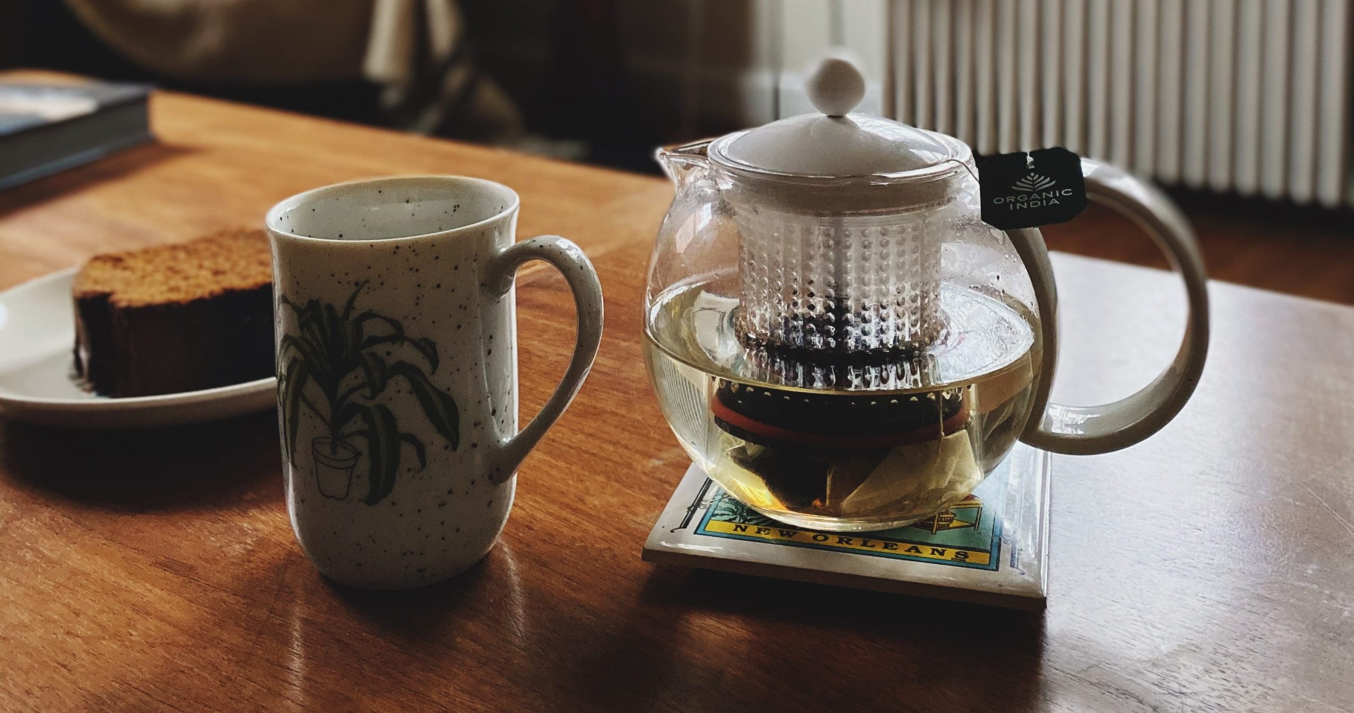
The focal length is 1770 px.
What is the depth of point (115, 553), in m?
0.626
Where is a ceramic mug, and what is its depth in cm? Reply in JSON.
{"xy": [409, 371], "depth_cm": 55.6}
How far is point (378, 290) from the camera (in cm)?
55.0
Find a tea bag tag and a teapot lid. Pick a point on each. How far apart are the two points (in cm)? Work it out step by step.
Tea bag tag: at (1031, 188), depth ≈ 54.3 cm
Teapot lid: at (841, 136), depth ≈ 55.1 cm
Offset across the image ≈ 6.0 cm
Depth offset = 55.1 - 54.3 = 0.8 cm
Distance = sqrt(offset across the image^2 + depth offset^2) = sqrt(6.0^2 + 0.8^2) = 6.1 cm
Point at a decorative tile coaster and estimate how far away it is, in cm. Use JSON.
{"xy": [883, 558], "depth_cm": 57.8}
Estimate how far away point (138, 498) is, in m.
0.667
